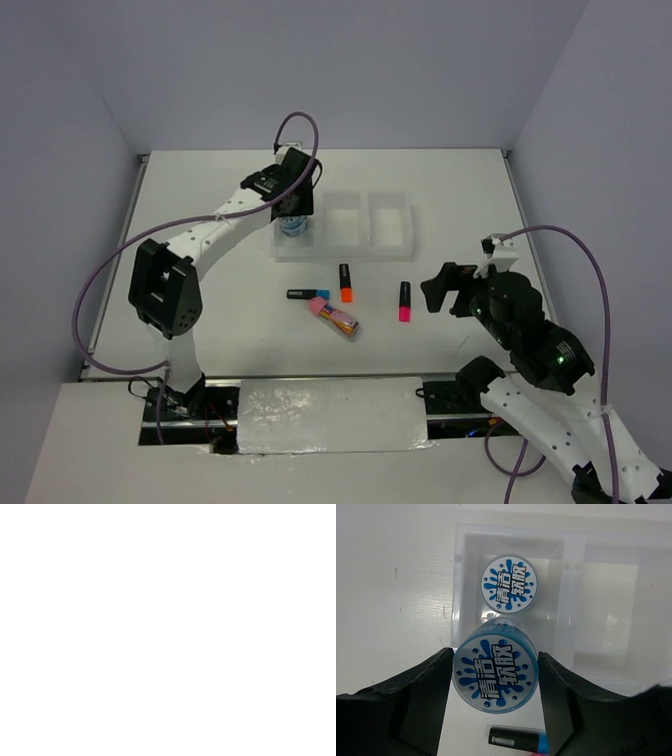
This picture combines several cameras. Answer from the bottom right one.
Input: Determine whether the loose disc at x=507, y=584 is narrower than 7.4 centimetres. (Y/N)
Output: Y
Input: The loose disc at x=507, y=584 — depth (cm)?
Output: about 21.7 centimetres
